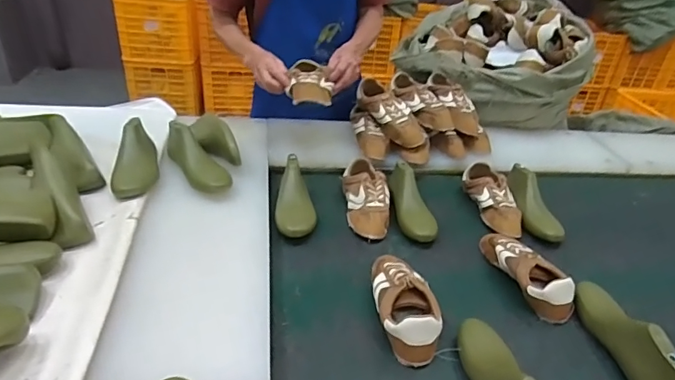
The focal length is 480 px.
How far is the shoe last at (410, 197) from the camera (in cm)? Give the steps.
Edges: (397, 162), (432, 242)
Actual span ≈ 19.5 cm
Span in pixels = sqrt((432 - 397)^2 + (242 - 162)^2) = 87 px
Distance from the camera = focal length * actual span / span in pixels = 480 * 19.5 / 87 = 107.6 cm
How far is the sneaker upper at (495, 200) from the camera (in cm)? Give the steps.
Edges: (473, 164), (518, 238)
Actual span ≈ 20.4 cm
Span in pixels = sqrt((518 - 473)^2 + (238 - 164)^2) = 87 px
Distance from the camera = focal length * actual span / span in pixels = 480 * 20.4 / 87 = 112.6 cm
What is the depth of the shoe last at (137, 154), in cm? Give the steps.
Edges: (139, 118), (119, 200)
Actual span ≈ 17.5 cm
Span in pixels = sqrt((139 - 119)^2 + (200 - 118)^2) = 84 px
Distance from the camera = focal length * actual span / span in pixels = 480 * 17.5 / 84 = 100.0 cm
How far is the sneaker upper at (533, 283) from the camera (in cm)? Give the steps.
Edges: (490, 233), (568, 320)
Actual span ≈ 22.4 cm
Span in pixels = sqrt((568 - 490)^2 + (320 - 233)^2) = 117 px
Distance from the camera = focal length * actual span / span in pixels = 480 * 22.4 / 117 = 91.9 cm
